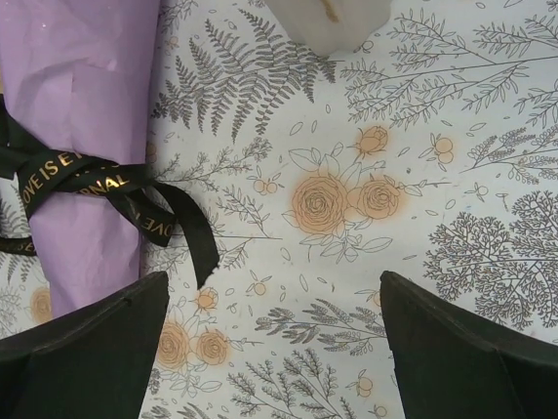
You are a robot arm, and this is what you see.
In the image, the sideways direction away from the black ribbon near (92, 183) for the gripper is right.
To avoid the white ribbed vase near (334, 16), the gripper should sidestep left.
Looking at the image, the black ribbon near (92, 183) is positioned relative to the white ribbed vase near (334, 16) in this vertical direction: down.
